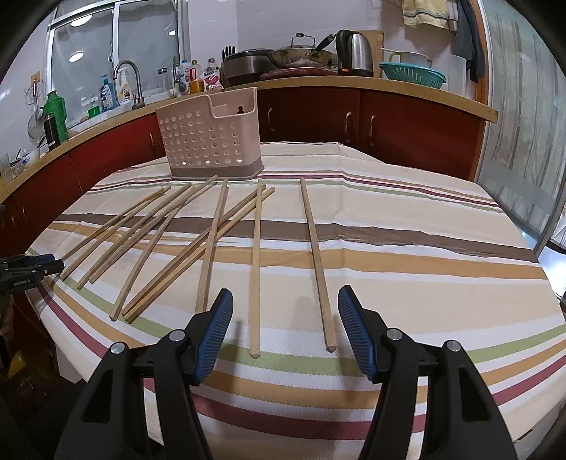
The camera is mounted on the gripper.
[request] Depth check: which is nearer the camera, the sink tap at pixel (139, 94) or the table at pixel (425, 255)?
[reply] table
[request] How far is the teal colander at pixel (412, 74) from where the picture was taken in m? Roughly is fine. Leave out the unit.
[reply] 0.54
[request] Looking at this photo, what's the depth of the point at (295, 66) in m? Roughly is fine. Leave out the unit.
[reply] 0.78
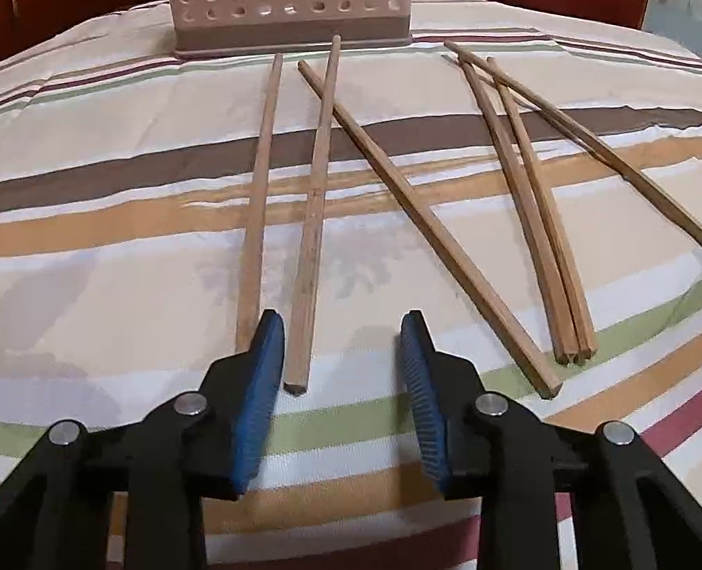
[request] Depth check: which is nearer the camera, the point at (576, 96) or the point at (358, 301)?
[reply] point at (358, 301)
[request] How far is the point at (468, 347) from where the picture was taken in m? Roughly is fine. Leave out the unit.
[reply] 0.13
[request] Looking at this photo, what's the depth of the point at (297, 347) in m? Roughly is fine. Leave out the unit.
[reply] 0.13
